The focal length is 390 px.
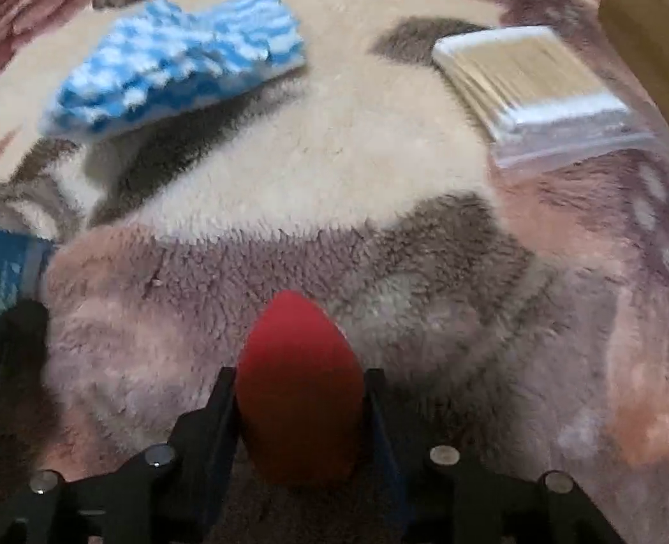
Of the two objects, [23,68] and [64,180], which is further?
[23,68]

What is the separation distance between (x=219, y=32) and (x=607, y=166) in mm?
185

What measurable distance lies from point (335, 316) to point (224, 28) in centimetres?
14.5

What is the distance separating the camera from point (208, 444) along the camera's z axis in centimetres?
7.7

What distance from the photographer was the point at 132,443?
0.374ft

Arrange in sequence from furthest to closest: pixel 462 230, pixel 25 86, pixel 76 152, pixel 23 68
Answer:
1. pixel 23 68
2. pixel 25 86
3. pixel 76 152
4. pixel 462 230

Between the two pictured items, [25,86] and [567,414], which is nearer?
[567,414]

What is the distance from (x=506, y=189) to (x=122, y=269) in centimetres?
15.1

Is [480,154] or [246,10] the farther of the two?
[246,10]

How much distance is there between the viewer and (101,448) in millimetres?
113

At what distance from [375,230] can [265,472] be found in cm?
8.7

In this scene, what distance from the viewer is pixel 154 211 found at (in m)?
0.144

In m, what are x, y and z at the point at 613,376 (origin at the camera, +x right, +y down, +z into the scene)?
(0.096, 0.034, 0.106)

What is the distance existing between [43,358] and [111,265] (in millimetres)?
51

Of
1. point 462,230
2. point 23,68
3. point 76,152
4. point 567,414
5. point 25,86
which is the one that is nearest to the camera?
point 567,414

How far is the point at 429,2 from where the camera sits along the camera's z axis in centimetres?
19.4

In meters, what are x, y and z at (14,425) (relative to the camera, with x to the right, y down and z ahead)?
(-0.133, 0.064, 0.114)

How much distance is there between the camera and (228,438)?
88 mm

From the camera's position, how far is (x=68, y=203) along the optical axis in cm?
14.6

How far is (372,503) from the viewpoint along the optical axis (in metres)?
0.102

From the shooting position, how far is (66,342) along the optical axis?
0.424ft

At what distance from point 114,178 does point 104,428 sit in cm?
10.5

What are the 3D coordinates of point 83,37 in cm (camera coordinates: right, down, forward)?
(-22.1, -22.0, 25.6)
